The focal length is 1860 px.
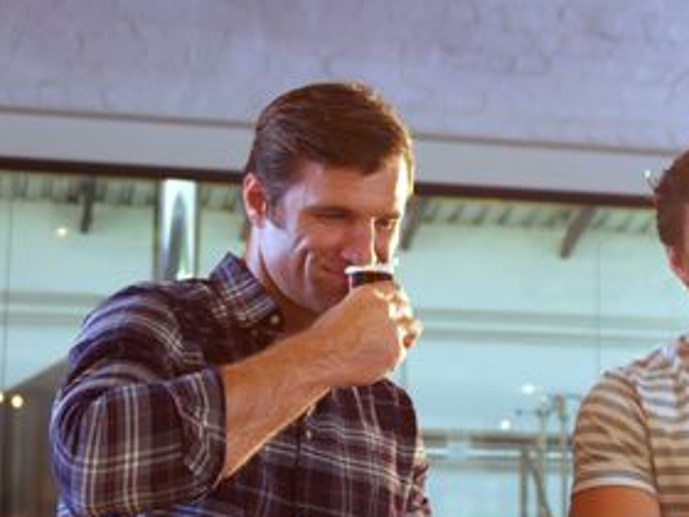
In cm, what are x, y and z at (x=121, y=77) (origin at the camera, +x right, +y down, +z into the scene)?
(-61, -49, 510)

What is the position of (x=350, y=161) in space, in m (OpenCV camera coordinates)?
(0.01, -0.12, 2.32)

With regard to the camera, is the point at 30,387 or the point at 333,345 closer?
the point at 333,345

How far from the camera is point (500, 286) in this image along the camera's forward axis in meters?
5.47

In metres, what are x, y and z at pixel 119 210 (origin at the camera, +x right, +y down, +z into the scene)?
(-0.63, -0.13, 5.24)

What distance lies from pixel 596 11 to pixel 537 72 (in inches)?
10.7

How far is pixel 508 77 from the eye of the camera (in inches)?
209

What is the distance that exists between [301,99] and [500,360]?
3162 mm

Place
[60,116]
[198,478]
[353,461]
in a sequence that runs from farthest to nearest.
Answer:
[60,116] > [353,461] > [198,478]

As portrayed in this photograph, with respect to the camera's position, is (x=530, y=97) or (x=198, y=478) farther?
(x=530, y=97)

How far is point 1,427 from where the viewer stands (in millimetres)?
5152

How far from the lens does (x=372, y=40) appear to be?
526 centimetres

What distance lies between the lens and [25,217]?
520cm

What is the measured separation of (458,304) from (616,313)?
1.58 feet

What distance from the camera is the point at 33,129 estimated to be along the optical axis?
5045 mm

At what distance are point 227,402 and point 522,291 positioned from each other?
3.58 metres

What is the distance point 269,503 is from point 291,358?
12.3 inches

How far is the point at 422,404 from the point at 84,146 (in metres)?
1.22

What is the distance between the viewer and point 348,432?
234cm

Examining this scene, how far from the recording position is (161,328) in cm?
221

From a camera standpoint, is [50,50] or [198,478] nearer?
[198,478]

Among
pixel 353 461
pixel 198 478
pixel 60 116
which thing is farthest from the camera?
pixel 60 116

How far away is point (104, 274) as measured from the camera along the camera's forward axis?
523 cm
